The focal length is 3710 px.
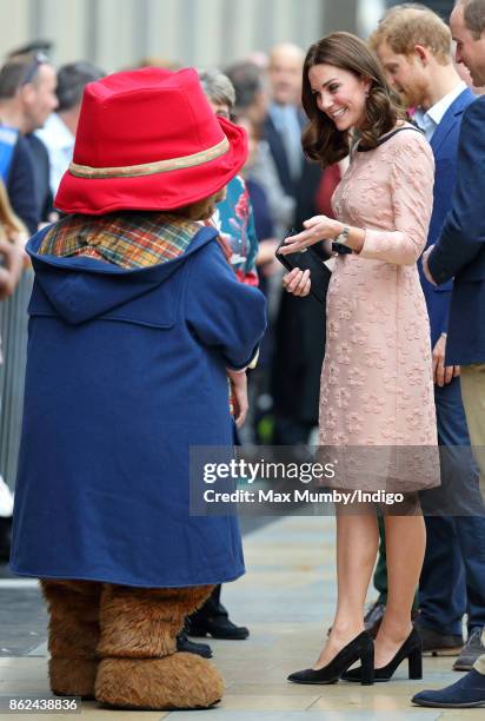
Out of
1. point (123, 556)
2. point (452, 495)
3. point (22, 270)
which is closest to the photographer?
point (123, 556)

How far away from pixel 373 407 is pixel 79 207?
46.5 inches

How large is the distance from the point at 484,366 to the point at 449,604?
2.07m

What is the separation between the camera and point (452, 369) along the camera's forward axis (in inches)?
481

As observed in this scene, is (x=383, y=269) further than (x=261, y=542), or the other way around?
(x=261, y=542)

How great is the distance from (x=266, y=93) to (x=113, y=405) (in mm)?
13924

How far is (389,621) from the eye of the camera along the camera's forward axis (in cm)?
1148

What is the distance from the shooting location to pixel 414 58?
41.3ft

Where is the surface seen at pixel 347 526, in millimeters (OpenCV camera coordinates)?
(318, 499, 11203)

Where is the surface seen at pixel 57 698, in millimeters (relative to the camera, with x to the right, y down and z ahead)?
(-538, 979, 10773)

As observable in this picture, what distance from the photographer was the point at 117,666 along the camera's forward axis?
407 inches

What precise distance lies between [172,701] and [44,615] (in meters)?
3.41

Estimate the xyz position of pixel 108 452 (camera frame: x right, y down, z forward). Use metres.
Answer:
(-0.37, 0.26, 10.31)

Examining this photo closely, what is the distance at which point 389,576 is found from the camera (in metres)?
11.5

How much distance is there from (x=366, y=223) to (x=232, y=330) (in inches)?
37.5

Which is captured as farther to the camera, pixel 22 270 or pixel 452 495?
pixel 22 270

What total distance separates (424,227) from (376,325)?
1.08 ft

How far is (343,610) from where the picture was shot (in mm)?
11164

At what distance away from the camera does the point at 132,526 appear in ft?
33.6

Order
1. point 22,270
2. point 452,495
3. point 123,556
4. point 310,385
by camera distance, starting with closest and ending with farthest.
point 123,556
point 452,495
point 22,270
point 310,385

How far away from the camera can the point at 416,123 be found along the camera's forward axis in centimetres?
1192

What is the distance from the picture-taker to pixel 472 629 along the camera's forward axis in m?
12.1

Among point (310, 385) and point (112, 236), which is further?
point (310, 385)
